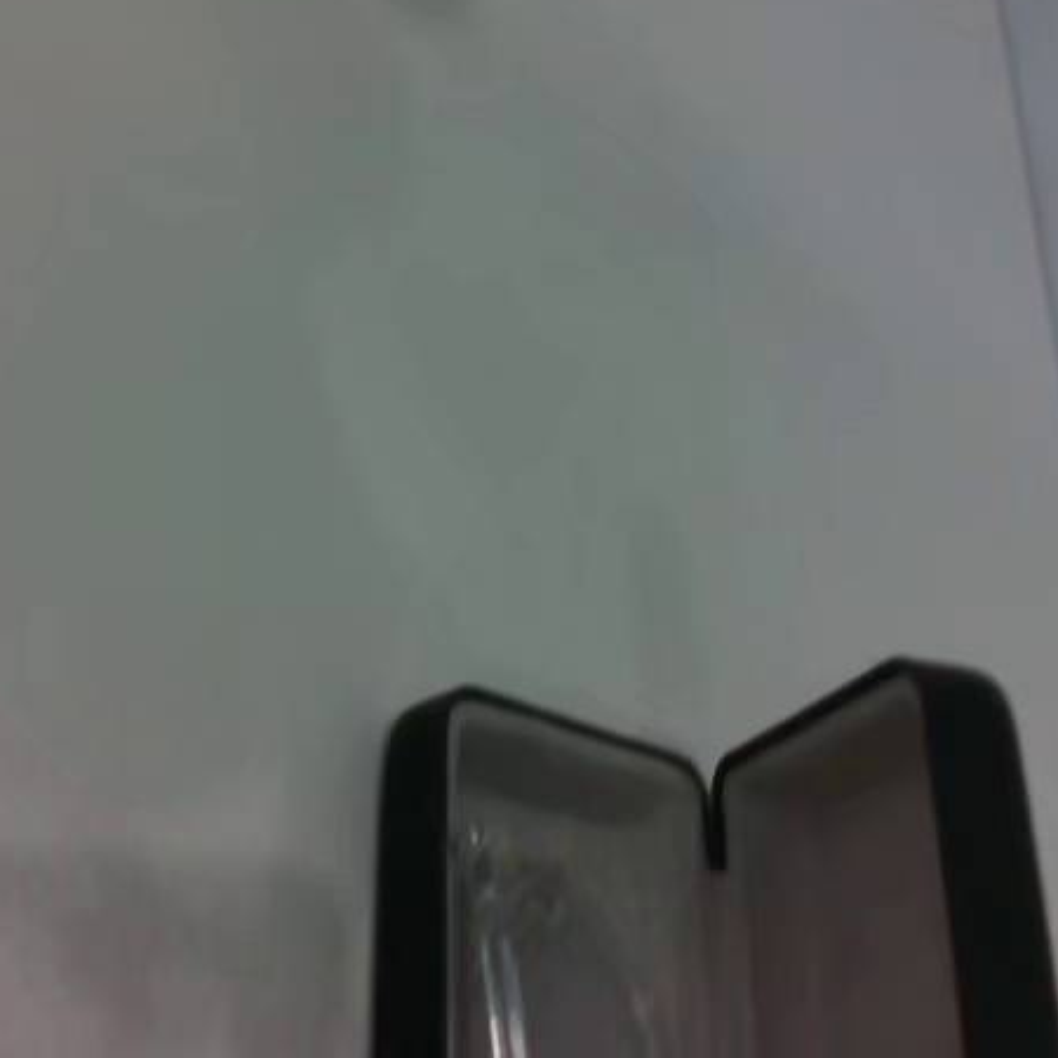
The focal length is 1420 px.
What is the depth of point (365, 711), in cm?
23.3
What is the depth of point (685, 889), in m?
0.26
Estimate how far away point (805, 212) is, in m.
0.40
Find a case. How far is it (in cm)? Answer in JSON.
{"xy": [664, 929], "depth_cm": 24.9}
